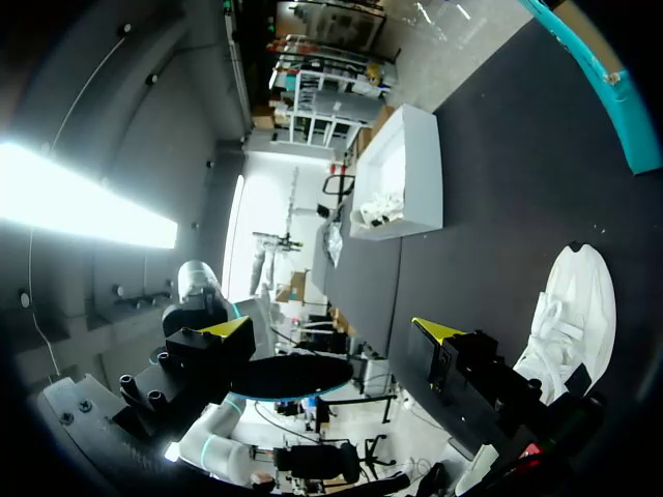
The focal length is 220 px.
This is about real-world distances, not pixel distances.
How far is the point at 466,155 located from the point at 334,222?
1205 millimetres

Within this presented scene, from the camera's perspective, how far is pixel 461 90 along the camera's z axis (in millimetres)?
328

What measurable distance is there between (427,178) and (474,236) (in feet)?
0.529

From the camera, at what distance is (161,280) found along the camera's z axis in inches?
111.58

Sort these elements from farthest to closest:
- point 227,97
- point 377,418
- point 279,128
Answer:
point 279,128 > point 227,97 > point 377,418

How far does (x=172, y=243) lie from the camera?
6.593 ft

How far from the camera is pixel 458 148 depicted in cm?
36.5

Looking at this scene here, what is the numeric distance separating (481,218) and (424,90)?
230.4 cm

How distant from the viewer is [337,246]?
4.693 ft

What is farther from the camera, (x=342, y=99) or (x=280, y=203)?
(x=280, y=203)

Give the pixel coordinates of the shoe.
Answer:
(572, 311)

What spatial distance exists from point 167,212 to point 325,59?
3.517 m

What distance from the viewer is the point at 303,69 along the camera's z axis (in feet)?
8.035

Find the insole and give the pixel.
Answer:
[292, 377]

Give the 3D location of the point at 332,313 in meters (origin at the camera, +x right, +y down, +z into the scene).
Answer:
(-0.023, 1.442, 4.451)

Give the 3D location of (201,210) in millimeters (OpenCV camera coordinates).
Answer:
(-2903, -743, 4193)

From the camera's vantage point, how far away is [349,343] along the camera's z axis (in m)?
2.289

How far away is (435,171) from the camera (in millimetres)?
418

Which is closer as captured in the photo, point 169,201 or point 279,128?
point 169,201
